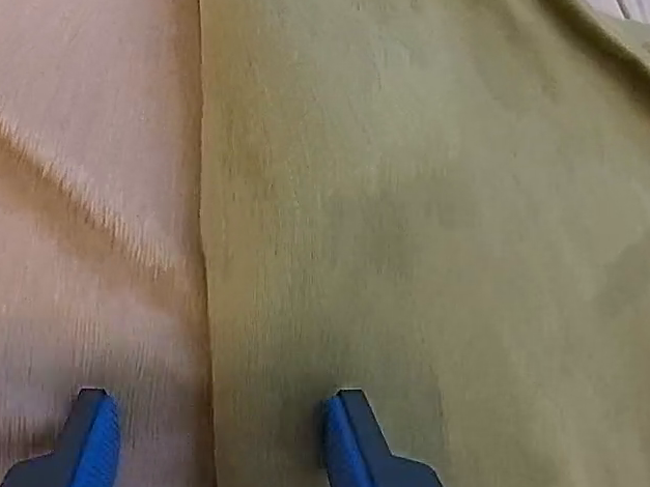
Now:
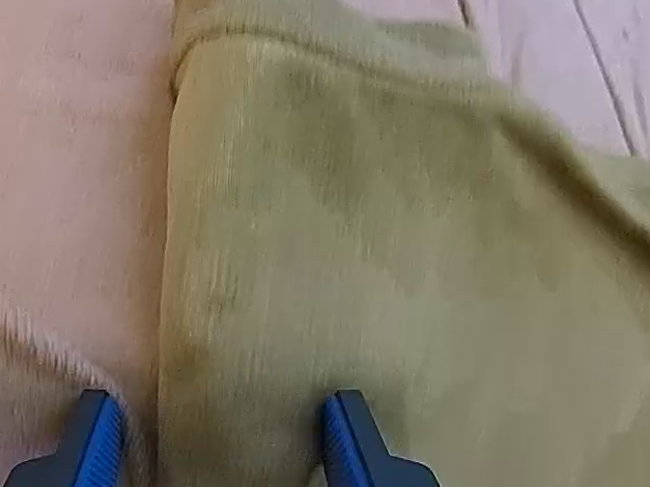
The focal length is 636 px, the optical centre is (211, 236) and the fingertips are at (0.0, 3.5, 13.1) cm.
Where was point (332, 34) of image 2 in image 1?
out of view
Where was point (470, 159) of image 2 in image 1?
out of view
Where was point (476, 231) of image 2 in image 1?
[474, 31]
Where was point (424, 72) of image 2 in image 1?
out of view
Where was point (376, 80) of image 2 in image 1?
out of view
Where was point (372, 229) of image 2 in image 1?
[375, 11]
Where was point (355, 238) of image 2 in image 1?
[360, 15]
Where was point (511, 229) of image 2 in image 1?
[507, 36]
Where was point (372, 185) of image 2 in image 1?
out of view
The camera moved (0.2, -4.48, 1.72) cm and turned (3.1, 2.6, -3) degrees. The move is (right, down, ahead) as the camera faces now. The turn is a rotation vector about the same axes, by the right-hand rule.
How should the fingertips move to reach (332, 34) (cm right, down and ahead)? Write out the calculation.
In image 1: out of view, so can't triangulate
Depth by eye ≈ 13.6 cm
Right of the camera ≈ 2.7 cm
Down from the camera ≈ -4.5 cm
From the fingertips = (right, down, depth) - fingertips = (2.7, -4.5, 13.6) - (0.0, 3.5, 13.1) = (2.7, -8.0, 0.5) cm
If I closed now, would that point be between the fingertips? no
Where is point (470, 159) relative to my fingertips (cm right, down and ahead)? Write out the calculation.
In image 1: out of view, so can't triangulate
Depth by eye ≈ 16.3 cm
Right of the camera ≈ 7.1 cm
Down from the camera ≈ -2.1 cm
From the fingertips = (right, down, depth) - fingertips = (7.1, -2.1, 16.3) - (0.0, 3.5, 13.1) = (7.1, -5.6, 3.2) cm
If I closed now, would that point be between the fingertips? no
